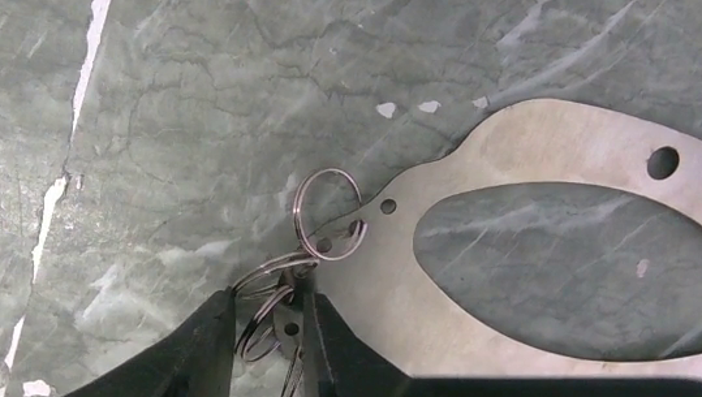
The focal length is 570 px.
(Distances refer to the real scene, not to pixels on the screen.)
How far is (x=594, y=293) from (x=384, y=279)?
0.214 feet

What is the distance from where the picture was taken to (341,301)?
0.512ft

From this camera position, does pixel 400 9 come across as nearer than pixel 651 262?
Yes

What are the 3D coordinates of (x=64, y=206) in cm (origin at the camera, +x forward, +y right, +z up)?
(13.2, -7.0, -0.2)

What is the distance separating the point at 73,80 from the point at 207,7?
35 millimetres

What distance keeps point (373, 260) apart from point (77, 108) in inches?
3.30

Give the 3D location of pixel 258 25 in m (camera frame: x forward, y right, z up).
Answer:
(0.129, -0.021, 0.039)

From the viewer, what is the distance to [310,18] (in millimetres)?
131

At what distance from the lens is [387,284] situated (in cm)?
15.8

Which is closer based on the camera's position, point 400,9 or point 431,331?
point 400,9

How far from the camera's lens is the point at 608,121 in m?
0.155

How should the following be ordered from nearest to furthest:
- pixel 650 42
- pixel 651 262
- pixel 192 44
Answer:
1. pixel 192 44
2. pixel 650 42
3. pixel 651 262

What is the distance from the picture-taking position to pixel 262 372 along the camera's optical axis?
0.524 feet

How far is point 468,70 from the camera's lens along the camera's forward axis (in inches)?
5.63

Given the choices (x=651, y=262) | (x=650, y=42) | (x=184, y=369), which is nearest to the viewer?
(x=184, y=369)

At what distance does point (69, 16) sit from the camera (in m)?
0.119

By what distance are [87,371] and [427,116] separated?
0.376 ft

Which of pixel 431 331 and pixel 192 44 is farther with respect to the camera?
pixel 431 331

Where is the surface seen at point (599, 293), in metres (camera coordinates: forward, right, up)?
(0.174, 0.073, -0.028)

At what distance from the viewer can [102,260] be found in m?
0.139

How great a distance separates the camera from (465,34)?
140 mm

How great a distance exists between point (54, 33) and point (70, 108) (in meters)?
0.017

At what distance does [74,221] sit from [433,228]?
0.305 ft
